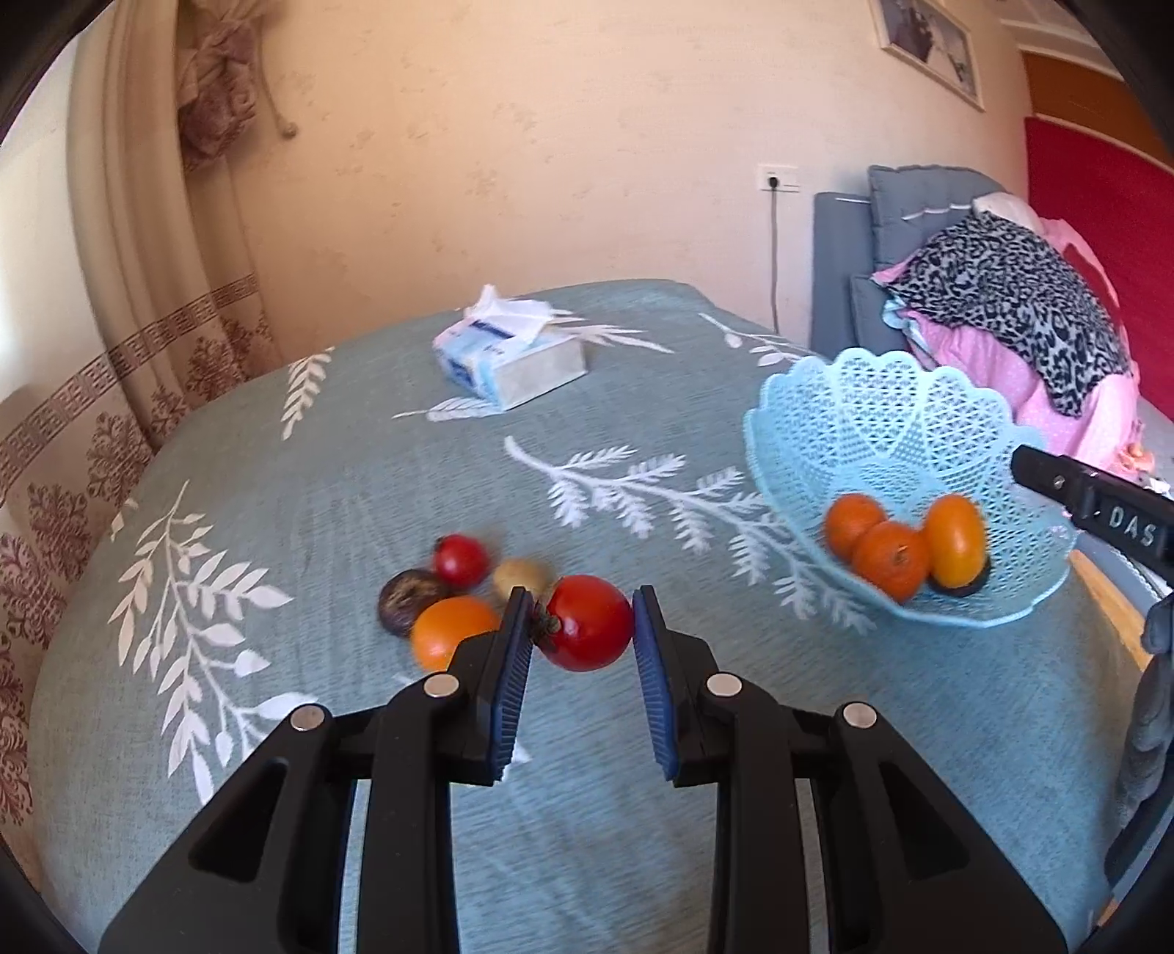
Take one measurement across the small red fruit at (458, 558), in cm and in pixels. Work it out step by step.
Physical span: about 3.3 cm
Endpoints: (438, 540), (484, 581)
Span in pixels = sqrt((484 - 438)^2 + (581 - 540)^2) = 62 px
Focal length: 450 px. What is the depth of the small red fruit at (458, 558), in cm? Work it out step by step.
Depth = focal length * physical span / span in pixels = 450 * 3.3 / 62 = 24.0 cm
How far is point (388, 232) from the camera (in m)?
0.911
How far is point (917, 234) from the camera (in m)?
1.050
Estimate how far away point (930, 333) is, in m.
1.015
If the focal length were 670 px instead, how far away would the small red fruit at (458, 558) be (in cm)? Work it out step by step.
Depth = focal length * physical span / span in pixels = 670 * 3.3 / 62 = 35.7 cm
